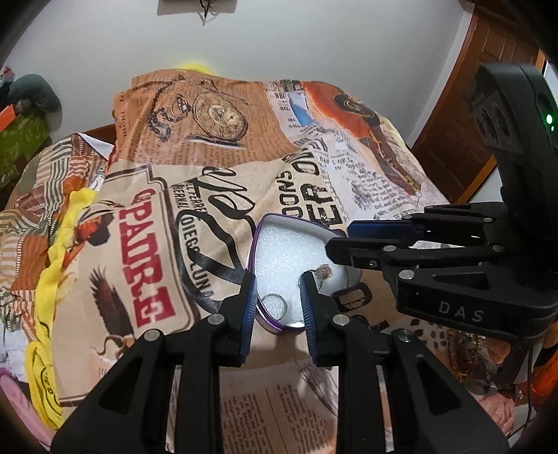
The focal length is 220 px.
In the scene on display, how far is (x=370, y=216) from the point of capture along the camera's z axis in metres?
0.254

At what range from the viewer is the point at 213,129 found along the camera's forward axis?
374 mm

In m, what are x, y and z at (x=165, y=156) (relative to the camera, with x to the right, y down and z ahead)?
(-0.196, -0.118, 0.318)

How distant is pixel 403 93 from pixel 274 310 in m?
2.019

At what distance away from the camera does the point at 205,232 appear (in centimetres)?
19.0

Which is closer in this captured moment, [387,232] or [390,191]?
[387,232]

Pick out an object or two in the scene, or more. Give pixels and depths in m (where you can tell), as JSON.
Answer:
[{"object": "heart-shaped purple box", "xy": [289, 244], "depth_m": 0.187}, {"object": "stone", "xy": [323, 272], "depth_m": 0.174}, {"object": "plain silver ring", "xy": [276, 305]}]

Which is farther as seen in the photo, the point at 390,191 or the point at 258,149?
the point at 258,149

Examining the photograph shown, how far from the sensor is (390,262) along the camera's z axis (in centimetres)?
9.4

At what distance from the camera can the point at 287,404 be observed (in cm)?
11.8

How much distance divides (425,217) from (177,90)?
45.7cm

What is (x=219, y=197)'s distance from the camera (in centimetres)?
23.6

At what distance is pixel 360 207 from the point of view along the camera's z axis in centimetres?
26.1

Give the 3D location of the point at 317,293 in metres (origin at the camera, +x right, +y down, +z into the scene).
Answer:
(0.018, 0.033, 0.098)

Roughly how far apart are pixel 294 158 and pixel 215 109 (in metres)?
0.229

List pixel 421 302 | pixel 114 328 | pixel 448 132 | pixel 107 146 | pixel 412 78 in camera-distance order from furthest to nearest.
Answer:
pixel 448 132 > pixel 412 78 > pixel 107 146 > pixel 114 328 > pixel 421 302

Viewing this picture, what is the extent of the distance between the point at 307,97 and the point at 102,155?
706mm

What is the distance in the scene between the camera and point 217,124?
1.251 feet
